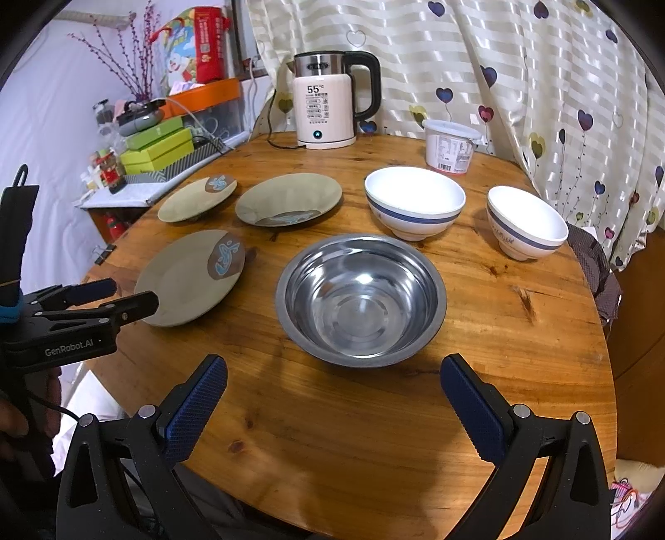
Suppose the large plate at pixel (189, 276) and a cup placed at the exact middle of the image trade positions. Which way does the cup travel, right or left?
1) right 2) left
2
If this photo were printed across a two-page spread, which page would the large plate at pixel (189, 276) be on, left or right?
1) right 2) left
2
